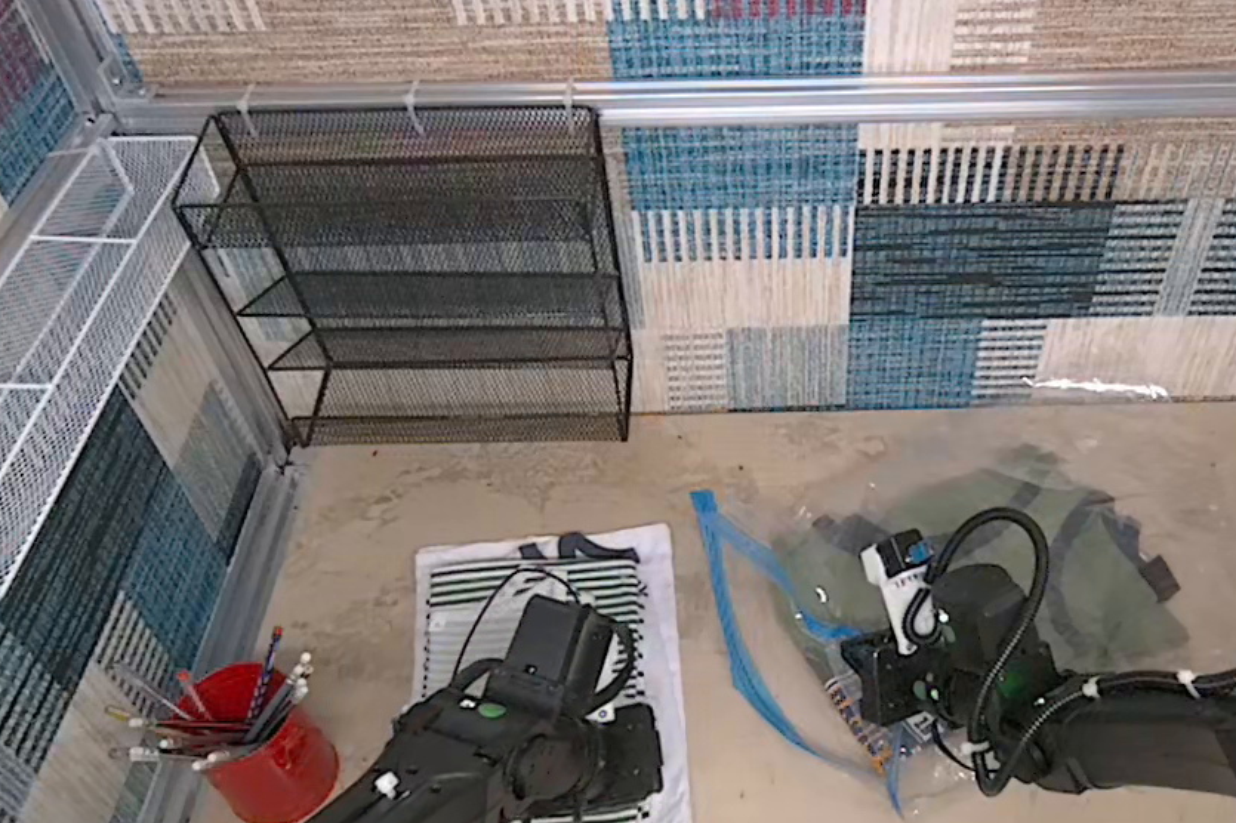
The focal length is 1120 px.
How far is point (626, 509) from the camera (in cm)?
116.4
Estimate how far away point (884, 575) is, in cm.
89.5
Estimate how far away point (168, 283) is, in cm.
86.4
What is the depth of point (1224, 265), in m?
1.133
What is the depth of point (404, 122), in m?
0.941
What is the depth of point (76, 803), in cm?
90.8
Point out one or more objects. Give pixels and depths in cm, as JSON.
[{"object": "black mesh shelf rack", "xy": [390, 274], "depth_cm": 112.2}, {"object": "pens in red cup", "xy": [200, 736], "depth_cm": 88.5}]
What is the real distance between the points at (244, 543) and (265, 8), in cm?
55.0
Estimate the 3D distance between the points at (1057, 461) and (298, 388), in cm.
81.1
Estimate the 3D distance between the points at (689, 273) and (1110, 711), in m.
0.646
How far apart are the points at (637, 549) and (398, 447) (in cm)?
31.6
